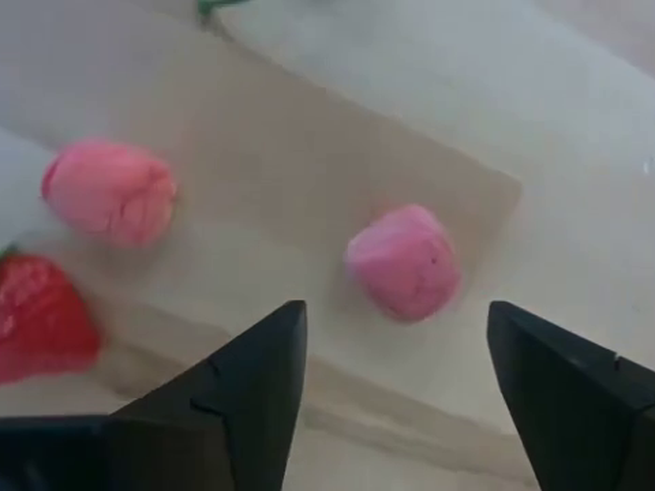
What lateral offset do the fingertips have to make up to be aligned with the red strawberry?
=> left: 93 mm
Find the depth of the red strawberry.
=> 104 mm
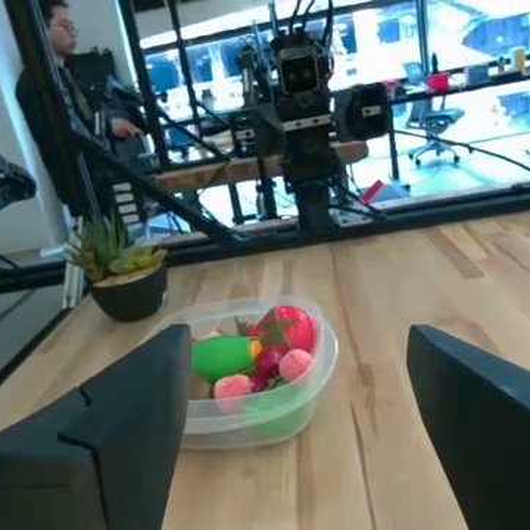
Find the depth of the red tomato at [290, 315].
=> 418 mm
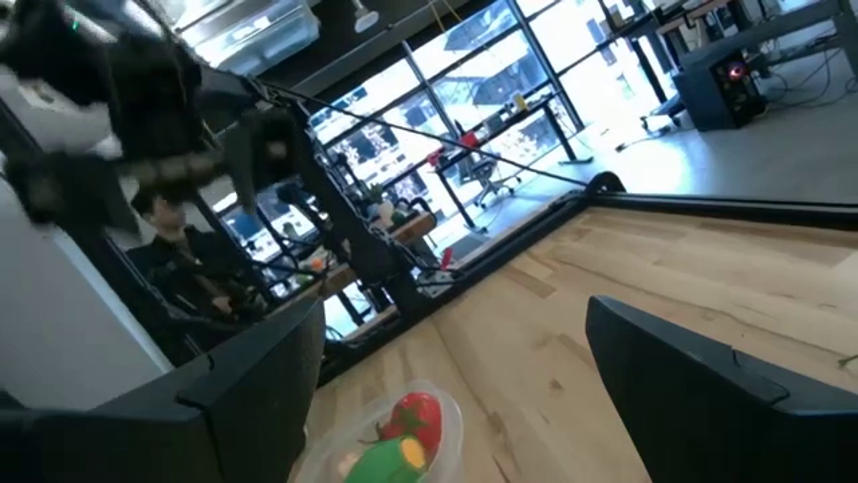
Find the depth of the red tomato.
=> 407 mm
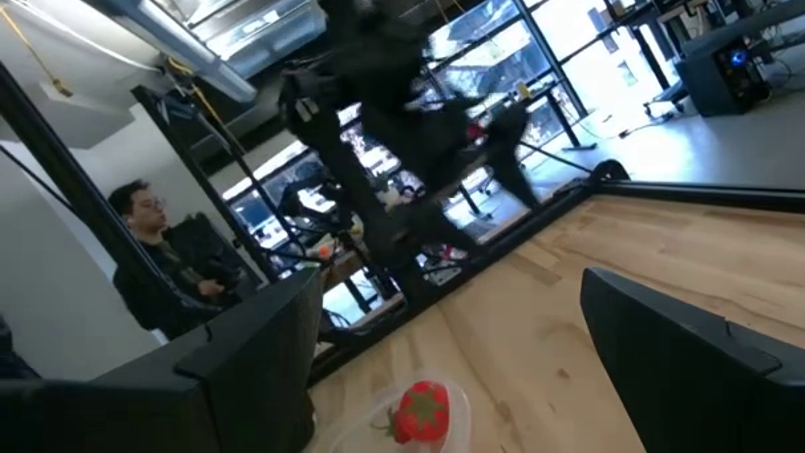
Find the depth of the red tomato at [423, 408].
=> 407 mm
